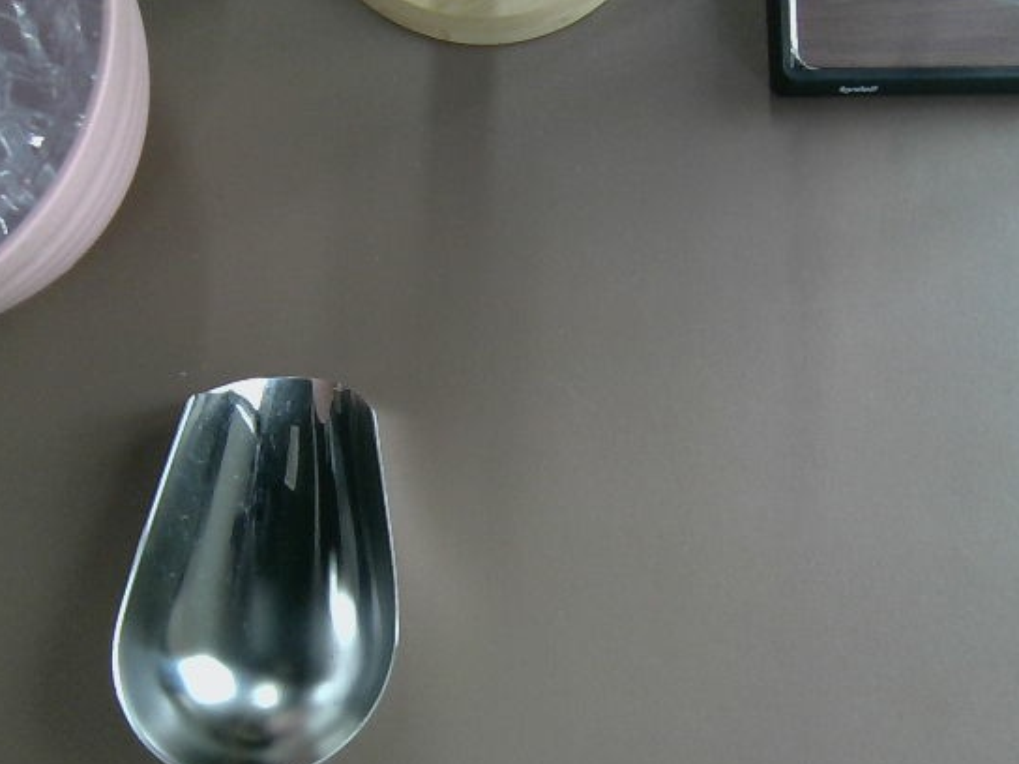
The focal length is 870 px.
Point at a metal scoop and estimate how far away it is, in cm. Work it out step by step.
Location: (257, 618)
Opposite edges: (123, 597), (389, 669)
Size in the image = sqrt((389 - 123)**2 + (669 - 597)**2) = 276 px
Physical size ~ 9.7 cm
Depth = focal length * physical size / size in the image = 870 * 9.7 / 276 = 30.6 cm
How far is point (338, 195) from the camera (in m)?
0.348
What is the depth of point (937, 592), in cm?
36.0
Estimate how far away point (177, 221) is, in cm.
34.3
